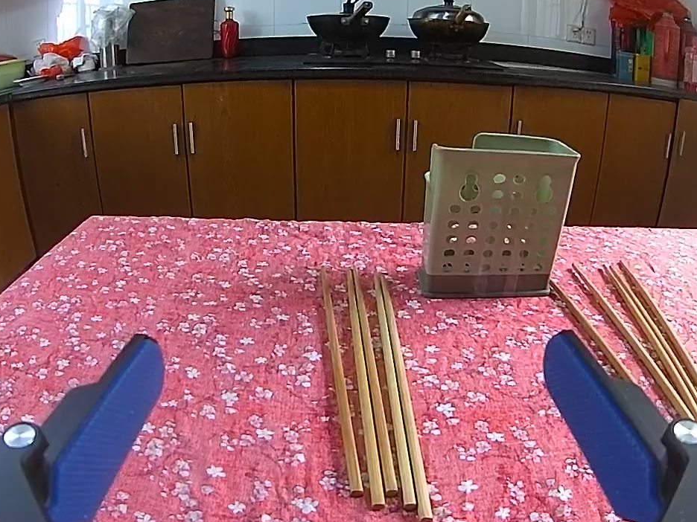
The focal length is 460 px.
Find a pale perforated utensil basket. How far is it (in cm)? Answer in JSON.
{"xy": [497, 201], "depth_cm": 38.5}
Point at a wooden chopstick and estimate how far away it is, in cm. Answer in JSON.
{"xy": [327, 291], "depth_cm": 41.9}
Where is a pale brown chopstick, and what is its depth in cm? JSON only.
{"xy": [380, 282], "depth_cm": 44.0}
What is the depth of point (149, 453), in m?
0.231
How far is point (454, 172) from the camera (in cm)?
37.4
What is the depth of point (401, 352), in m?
0.337
